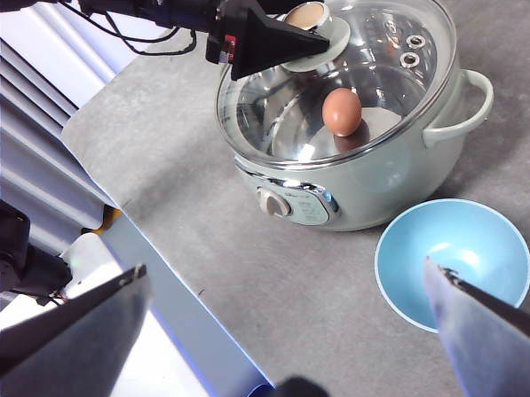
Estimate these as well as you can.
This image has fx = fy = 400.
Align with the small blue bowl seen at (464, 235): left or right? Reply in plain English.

To center on the small blue bowl seen at (464, 235), the arm must translate right.

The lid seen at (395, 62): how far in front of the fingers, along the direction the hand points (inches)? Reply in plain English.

The forward distance from the fingertips along the gripper's pointing direction to the lid seen at (395, 62) is 13 in.

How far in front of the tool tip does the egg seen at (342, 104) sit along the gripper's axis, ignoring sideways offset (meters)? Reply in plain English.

In the pointing direction, the distance still to close between the jaws and the egg seen at (342, 104) is 0.31 m.

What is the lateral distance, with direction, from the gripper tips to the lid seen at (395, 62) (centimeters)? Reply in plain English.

For the fingers to line up with the lid seen at (395, 62), the hand should shift 11 cm to the right.

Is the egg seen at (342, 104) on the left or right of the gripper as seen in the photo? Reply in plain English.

Relative to the end effector, the egg seen at (342, 104) falls on the right.

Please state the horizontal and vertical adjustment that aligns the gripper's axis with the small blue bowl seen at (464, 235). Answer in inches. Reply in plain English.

The sideways and vertical offset from the gripper's axis to the small blue bowl seen at (464, 235) is 6 in to the right and 4 in down.

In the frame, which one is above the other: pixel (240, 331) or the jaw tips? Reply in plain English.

The jaw tips appear above pixel (240, 331) in the frame.

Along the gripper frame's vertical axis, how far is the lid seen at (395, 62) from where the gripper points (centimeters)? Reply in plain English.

The gripper's vertical error to the lid seen at (395, 62), expressed in its own frame, is 5 cm up.

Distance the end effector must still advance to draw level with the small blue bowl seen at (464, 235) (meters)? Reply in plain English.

The approach depth from the fingertips to the small blue bowl seen at (464, 235) is about 0.22 m.

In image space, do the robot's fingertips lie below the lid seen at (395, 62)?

Yes.

